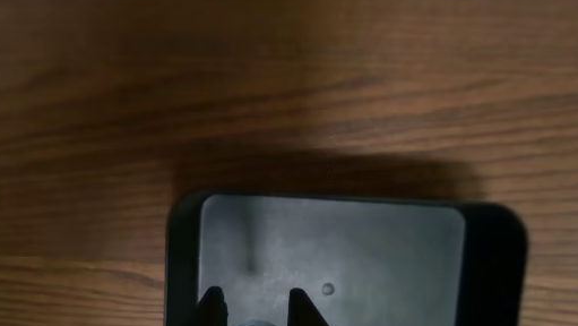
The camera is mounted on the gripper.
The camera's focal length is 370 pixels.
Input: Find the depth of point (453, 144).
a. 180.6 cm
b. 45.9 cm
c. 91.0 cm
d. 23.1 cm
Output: d
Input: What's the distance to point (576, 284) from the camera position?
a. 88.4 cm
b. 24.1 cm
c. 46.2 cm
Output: b
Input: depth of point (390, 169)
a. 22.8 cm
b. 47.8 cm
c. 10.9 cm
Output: a
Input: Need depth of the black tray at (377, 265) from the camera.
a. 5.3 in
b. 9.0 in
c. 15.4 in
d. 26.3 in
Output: b
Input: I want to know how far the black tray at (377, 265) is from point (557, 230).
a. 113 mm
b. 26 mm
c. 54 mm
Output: a
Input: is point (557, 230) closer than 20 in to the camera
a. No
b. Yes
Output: b
